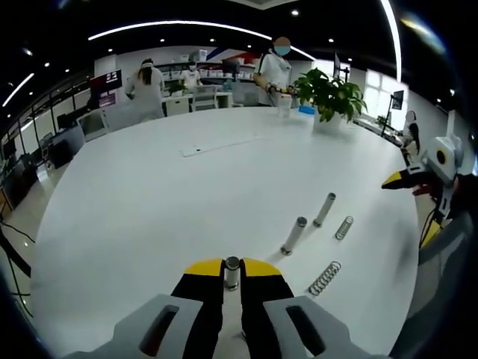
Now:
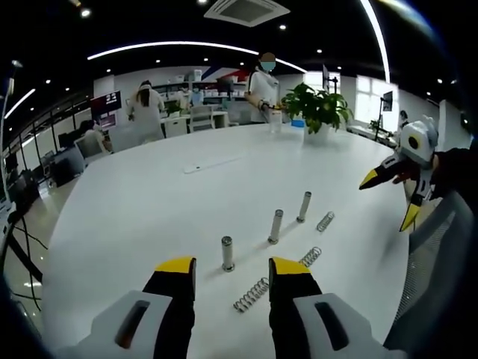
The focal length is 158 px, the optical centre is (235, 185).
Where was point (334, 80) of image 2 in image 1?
[346, 70]
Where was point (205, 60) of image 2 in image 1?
[211, 40]
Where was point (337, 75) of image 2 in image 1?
[347, 66]
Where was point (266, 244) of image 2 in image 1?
[279, 255]
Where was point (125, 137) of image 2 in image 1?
[124, 116]
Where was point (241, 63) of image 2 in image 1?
[249, 46]
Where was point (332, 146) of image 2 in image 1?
[342, 137]
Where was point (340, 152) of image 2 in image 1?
[350, 144]
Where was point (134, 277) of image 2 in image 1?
[120, 290]
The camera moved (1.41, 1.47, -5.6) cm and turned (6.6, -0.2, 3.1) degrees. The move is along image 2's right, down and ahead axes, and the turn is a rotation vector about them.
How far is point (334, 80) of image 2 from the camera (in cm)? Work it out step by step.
In image 1: (346, 70)
Lens distortion: too large to triangulate
Estimated depth ≈ 143.7 cm
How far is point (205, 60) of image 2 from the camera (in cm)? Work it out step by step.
In image 1: (211, 40)
Lens distortion: too large to triangulate
Estimated depth ≈ 434.7 cm
